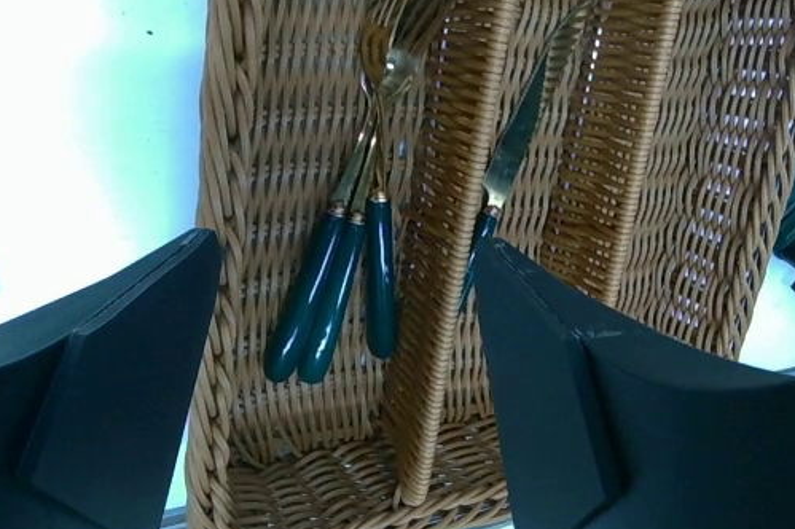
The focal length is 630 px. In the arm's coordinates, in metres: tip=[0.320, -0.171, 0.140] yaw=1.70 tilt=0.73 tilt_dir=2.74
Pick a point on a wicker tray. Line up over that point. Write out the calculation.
Wicker tray: at (725, 86)
Where the gripper would land: (230, 143)
Offset right in the picture ~ 0.263 m
Offset up in the picture ~ 0.015 m
Picture right, in the arm's axes = (cos(yaw), sin(yaw)) = (cos(1.70), sin(1.70)) = (-0.129, 0.992)
Picture up, in the arm's axes = (-sin(yaw), cos(yaw)) = (-0.992, -0.129)
Move = offset right * picture right + offset up * picture up = 0.263 * (-0.129, 0.992) + 0.015 * (-0.992, -0.129) = (-0.049, 0.259) m
New position = tip + move = (0.320, -0.171) + (-0.049, 0.259) = (0.271, 0.088) m
Distance to move = sqrt((-0.049)**2 + 0.259**2) = 0.264 m
Lined up to begin with (within 0.02 m)? 0.264 >= 0.02, so no
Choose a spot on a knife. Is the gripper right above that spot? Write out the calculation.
Knife: at (513, 142)
Where the gripper would land: (230, 143)
Offset right in the picture ~ 0.135 m
Offset up in the picture ~ -0.008 m
Picture right, in the arm's axes = (cos(yaw), sin(yaw)) = (cos(1.70), sin(1.70)) = (-0.129, 0.992)
Picture up, in the arm's axes = (-sin(yaw), cos(yaw)) = (-0.992, -0.129)
Move = offset right * picture right + offset up * picture up = 0.135 * (-0.129, 0.992) + (-0.008) * (-0.992, -0.129) = (-0.009, 0.135) m
New position = tip + move = (0.320, -0.171) + (-0.009, 0.135) = (0.311, -0.036) m
Distance to move = sqrt((-0.009)**2 + 0.135**2) = 0.135 m
Lined up (within 0.02 m)? 0.135 >= 0.02, so no
